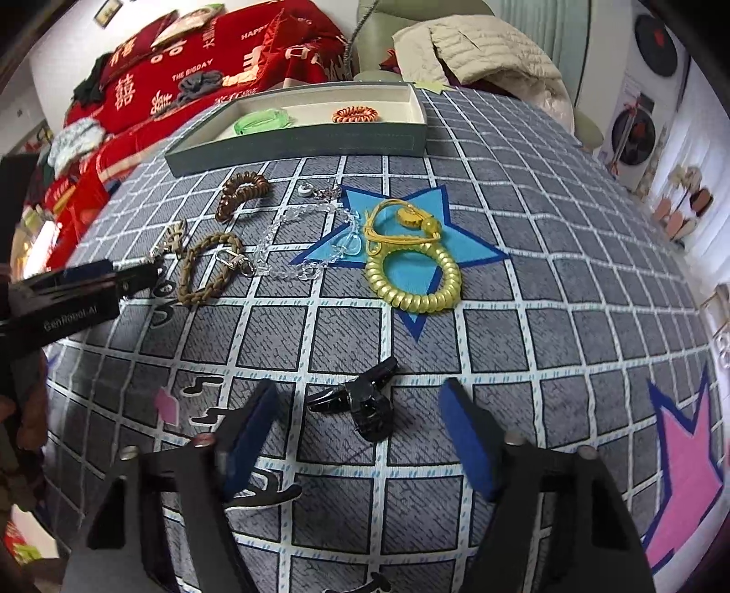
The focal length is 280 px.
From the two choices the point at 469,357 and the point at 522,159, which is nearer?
the point at 469,357

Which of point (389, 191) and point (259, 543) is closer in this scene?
point (259, 543)

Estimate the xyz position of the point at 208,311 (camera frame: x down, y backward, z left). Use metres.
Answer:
(0.000, -0.154, 0.090)

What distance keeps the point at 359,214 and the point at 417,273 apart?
0.065m

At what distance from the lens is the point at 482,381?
0.124 m

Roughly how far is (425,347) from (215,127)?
41.8 centimetres

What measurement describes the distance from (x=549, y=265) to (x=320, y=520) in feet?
0.666

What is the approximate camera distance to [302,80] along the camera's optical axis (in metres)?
0.750

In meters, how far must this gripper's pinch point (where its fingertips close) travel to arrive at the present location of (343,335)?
0.028

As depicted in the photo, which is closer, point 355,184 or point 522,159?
point 355,184

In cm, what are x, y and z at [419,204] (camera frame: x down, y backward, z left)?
(-8.0, -19.5, -4.6)

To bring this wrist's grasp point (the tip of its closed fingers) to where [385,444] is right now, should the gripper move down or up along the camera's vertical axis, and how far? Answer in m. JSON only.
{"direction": "down", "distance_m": 0.021}

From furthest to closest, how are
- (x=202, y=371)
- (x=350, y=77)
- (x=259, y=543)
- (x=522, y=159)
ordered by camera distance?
1. (x=350, y=77)
2. (x=522, y=159)
3. (x=202, y=371)
4. (x=259, y=543)

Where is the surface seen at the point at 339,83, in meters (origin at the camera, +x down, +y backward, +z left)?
(-0.350, -0.325, 0.027)

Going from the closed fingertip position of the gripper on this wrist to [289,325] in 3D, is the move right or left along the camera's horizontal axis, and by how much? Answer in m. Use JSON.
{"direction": "left", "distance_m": 0.037}

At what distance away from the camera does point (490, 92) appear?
54.5 cm

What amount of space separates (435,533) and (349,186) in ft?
0.768

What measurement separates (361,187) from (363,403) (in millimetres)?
170

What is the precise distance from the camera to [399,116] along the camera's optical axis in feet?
0.992

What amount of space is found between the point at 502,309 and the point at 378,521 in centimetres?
12.7

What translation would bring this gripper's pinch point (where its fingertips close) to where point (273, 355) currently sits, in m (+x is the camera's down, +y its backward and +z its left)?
(-0.014, -0.008, 0.044)

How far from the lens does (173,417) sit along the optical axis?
0.119 meters

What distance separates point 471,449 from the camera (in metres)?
0.075

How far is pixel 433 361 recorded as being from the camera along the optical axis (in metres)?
0.131

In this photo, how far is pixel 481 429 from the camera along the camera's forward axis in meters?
0.077

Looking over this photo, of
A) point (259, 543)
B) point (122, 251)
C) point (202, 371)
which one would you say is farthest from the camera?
point (122, 251)

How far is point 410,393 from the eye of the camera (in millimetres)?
124
